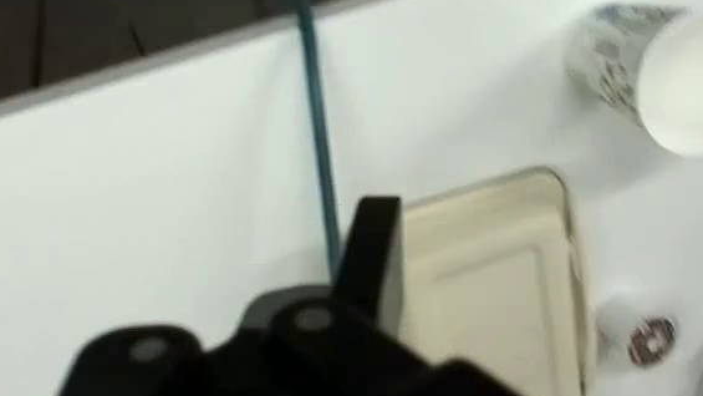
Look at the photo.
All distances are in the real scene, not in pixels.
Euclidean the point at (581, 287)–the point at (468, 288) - 3.7 inches.
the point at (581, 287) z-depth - 23.1 inches.
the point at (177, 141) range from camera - 21.0 inches.
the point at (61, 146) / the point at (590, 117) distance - 13.1 inches.
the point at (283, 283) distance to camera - 23.0 inches.
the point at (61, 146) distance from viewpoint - 20.4 inches.
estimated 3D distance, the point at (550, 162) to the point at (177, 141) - 9.7 inches.
